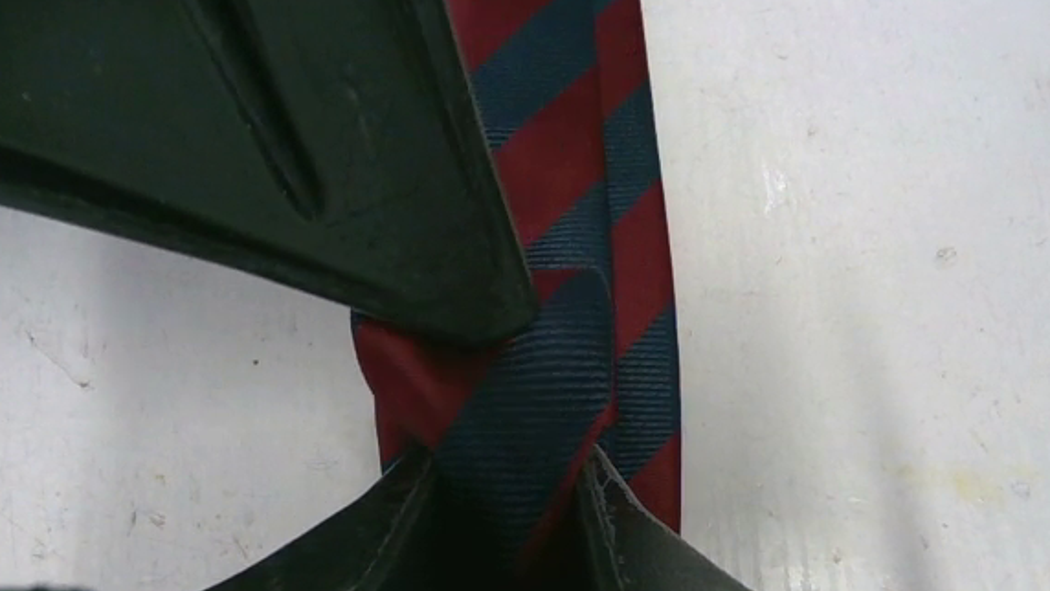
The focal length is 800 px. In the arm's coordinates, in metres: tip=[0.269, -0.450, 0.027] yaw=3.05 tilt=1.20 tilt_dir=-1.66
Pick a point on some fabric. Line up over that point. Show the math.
Fabric: at (509, 408)
Where the gripper would land: (513, 457)
Error right in the image ≈ 0.001 m
Error up in the image ≈ 0.001 m
Image right, in the arm's axes = (cos(yaw), sin(yaw)) = (cos(3.05), sin(3.05)) = (-0.996, 0.091)
Image up, in the arm's axes = (-sin(yaw), cos(yaw)) = (-0.091, -0.996)
Move = error right × image right + error up × image up = 0.001 × (-0.996, 0.091) + 0.001 × (-0.091, -0.996) = (-0.001, -0.001) m
Target = tip + move = (0.269, -0.450) + (-0.001, -0.001) = (0.268, -0.451) m
Length of the move = √((-0.001)² + (-0.001)²) = 0.001 m
Lined up before the move (within 0.02 m)? 0.001 < 0.02, so yes
